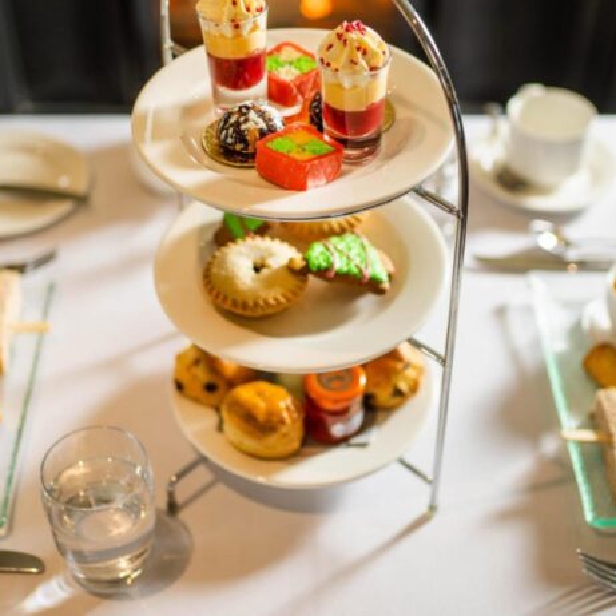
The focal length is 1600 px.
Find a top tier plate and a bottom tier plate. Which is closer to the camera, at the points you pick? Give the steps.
Top tier plate: pixel (253, 194), depth ≈ 105.0 cm
Bottom tier plate: pixel (313, 453), depth ≈ 119.2 cm
Comparison: 105.0 < 119.2
Closer to the camera: top tier plate
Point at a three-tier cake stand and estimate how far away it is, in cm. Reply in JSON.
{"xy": [336, 198], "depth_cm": 104.2}
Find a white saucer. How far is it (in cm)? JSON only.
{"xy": [6, 170], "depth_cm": 152.7}
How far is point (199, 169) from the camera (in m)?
1.08
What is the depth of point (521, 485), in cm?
122.5
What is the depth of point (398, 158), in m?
1.08
